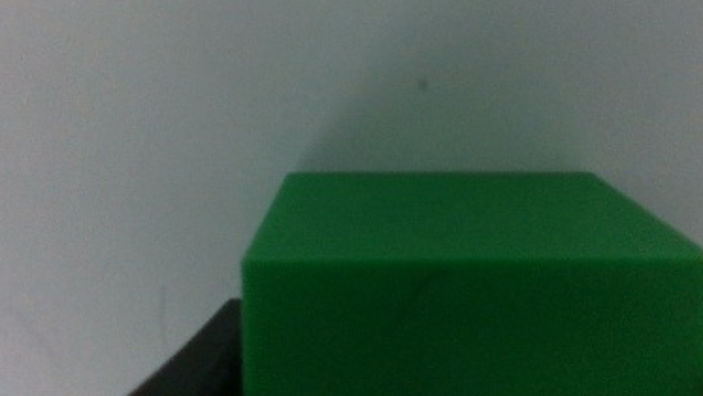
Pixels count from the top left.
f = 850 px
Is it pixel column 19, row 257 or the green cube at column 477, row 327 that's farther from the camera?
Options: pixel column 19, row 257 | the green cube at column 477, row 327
pixel column 19, row 257

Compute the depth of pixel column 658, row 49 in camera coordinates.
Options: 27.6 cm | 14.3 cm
14.3 cm

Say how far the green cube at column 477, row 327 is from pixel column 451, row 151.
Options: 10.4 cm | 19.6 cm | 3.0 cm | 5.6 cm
5.6 cm

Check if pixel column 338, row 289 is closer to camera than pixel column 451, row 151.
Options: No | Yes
Yes

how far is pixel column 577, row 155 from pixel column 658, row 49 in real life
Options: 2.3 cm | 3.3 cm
2.3 cm

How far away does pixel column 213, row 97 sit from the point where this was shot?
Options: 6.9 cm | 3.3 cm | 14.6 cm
14.6 cm

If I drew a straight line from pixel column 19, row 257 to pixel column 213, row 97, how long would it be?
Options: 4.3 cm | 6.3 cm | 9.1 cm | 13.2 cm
4.3 cm

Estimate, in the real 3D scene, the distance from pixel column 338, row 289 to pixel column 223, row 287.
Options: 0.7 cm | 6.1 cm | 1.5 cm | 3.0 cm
6.1 cm

